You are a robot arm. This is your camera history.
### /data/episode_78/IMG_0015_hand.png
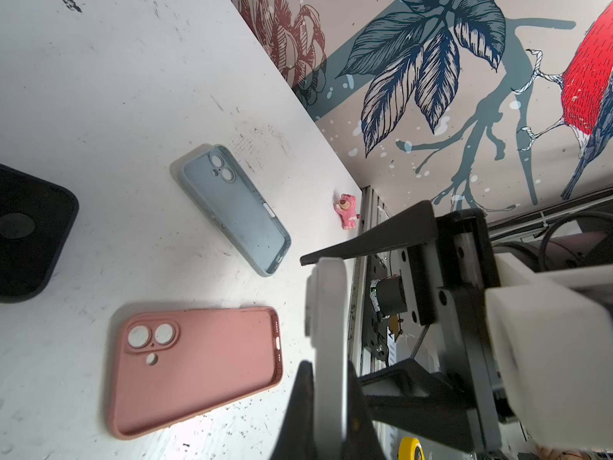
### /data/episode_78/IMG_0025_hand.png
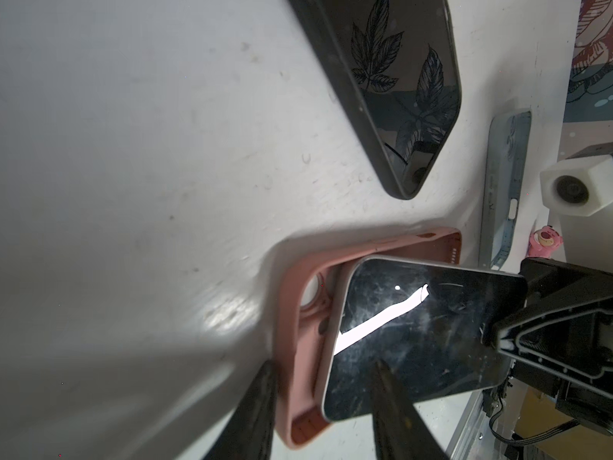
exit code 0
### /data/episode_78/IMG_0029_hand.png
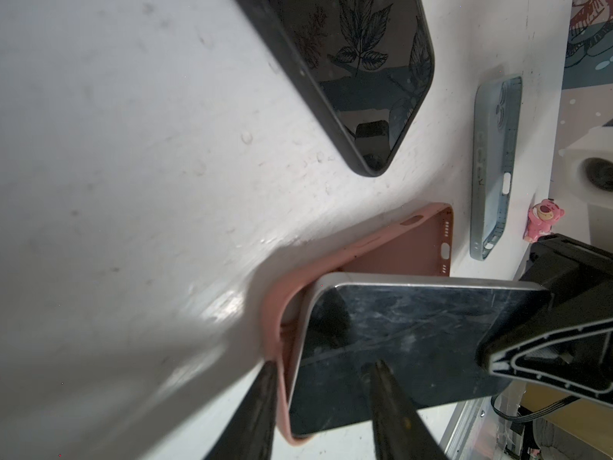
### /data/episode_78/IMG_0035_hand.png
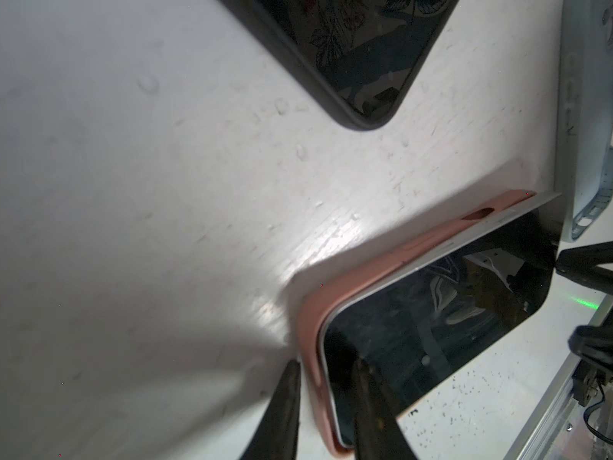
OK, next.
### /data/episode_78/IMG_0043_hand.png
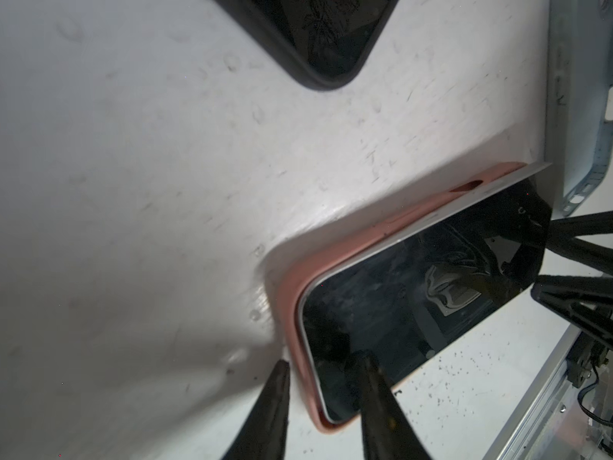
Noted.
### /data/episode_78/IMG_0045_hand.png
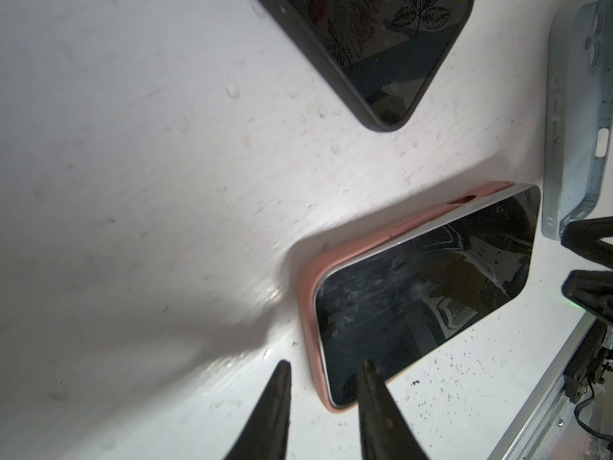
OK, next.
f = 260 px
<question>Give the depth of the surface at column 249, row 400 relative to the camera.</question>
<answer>Its depth is about 110 millimeters.</answer>
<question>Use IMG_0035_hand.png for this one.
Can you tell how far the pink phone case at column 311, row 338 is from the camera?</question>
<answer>Depth: 84 millimeters.</answer>
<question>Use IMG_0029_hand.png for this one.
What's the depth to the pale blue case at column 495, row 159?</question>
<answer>Estimated at 236 millimeters.</answer>
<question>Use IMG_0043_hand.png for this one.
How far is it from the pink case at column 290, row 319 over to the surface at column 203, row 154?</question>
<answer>Around 52 millimeters, point to point.</answer>
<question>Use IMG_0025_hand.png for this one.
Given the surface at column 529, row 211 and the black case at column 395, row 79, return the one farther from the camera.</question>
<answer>Looks like the surface at column 529, row 211.</answer>
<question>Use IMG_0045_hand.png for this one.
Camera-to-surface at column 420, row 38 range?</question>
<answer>Looks like 93 millimeters.</answer>
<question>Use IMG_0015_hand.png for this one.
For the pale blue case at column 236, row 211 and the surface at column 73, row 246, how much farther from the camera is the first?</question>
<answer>It's 120 millimeters farther away.</answer>
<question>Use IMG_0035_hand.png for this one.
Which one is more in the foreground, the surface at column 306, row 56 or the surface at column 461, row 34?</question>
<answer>The surface at column 306, row 56.</answer>
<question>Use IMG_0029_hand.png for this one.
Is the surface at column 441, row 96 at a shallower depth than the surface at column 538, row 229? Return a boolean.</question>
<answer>true</answer>
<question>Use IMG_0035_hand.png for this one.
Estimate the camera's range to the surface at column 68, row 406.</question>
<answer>69 millimeters, roughly.</answer>
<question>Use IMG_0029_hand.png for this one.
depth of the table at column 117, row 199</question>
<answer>The camera is 65 millimeters from the table at column 117, row 199.</answer>
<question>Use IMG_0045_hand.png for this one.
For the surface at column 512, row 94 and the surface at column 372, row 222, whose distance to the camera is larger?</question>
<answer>Farther: the surface at column 512, row 94</answer>
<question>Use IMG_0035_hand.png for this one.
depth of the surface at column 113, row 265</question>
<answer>65 millimeters, roughly.</answer>
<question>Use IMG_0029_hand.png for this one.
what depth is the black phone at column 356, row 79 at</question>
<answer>95 millimeters, roughly.</answer>
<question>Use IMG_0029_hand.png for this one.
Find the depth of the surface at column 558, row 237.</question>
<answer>172 millimeters, roughly.</answer>
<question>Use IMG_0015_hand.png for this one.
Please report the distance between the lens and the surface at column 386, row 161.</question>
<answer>640 millimeters, roughly.</answer>
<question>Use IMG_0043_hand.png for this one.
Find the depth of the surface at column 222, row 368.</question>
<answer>90 millimeters from the camera.</answer>
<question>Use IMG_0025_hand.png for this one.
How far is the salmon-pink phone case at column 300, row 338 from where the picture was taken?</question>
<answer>It's about 101 millimeters away.</answer>
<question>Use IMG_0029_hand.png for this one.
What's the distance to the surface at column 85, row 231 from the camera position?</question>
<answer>About 63 millimeters.</answer>
